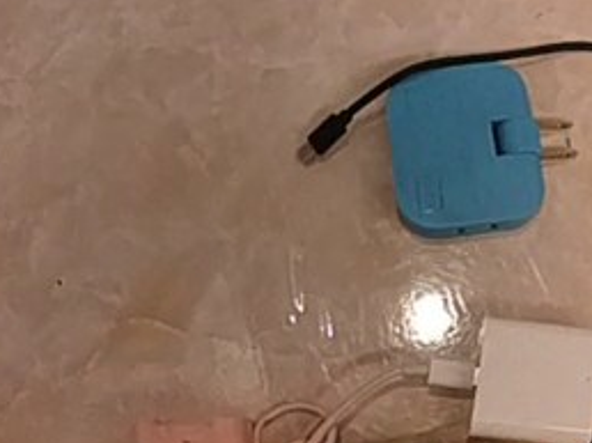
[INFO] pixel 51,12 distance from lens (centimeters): 37.1
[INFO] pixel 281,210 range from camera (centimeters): 32.3
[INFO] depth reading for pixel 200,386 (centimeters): 30.8
